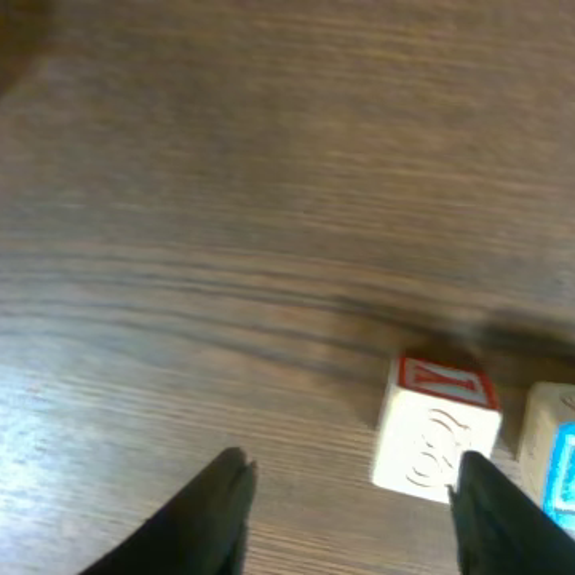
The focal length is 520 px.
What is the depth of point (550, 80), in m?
0.148
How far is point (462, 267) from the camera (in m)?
0.160
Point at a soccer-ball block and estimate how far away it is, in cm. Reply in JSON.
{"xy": [441, 412], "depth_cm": 14.1}
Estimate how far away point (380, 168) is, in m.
0.158
